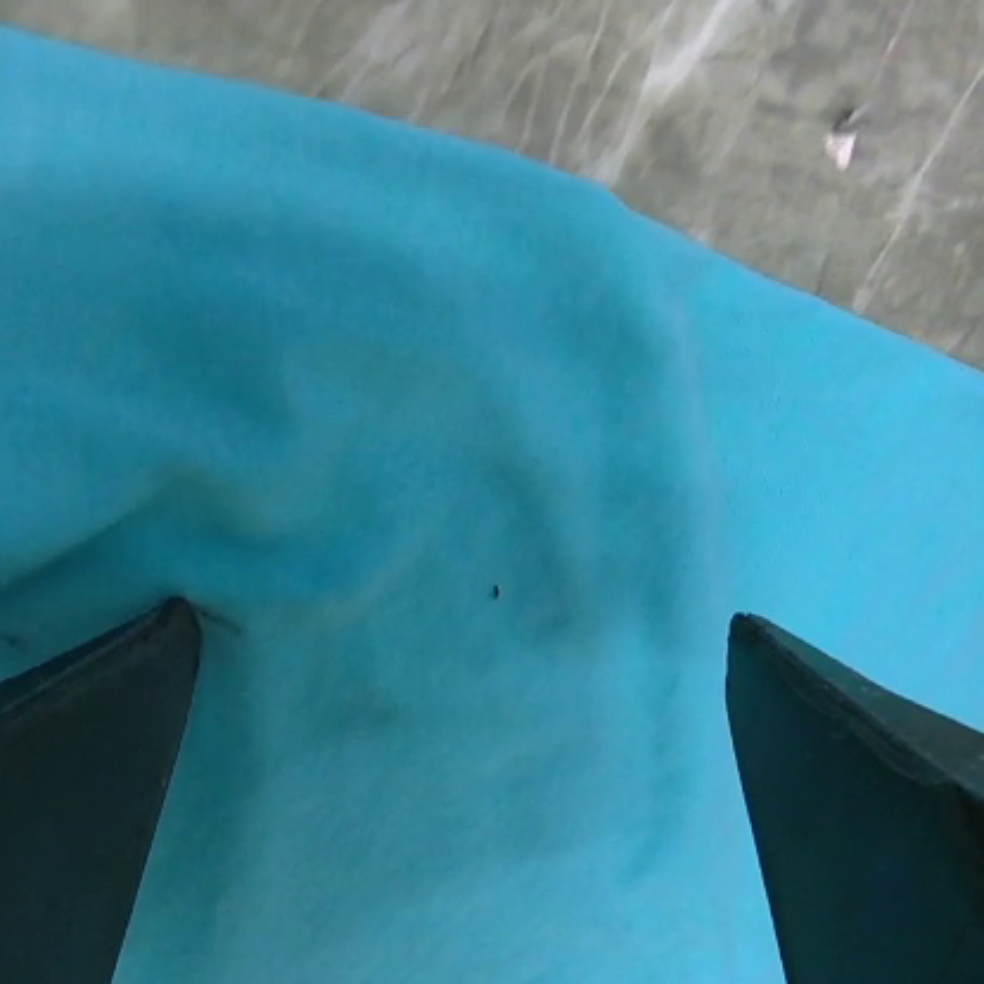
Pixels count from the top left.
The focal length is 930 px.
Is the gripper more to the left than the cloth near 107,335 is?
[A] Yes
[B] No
B
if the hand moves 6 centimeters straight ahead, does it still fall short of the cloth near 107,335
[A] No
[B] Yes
A
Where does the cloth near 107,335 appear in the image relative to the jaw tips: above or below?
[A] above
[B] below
A
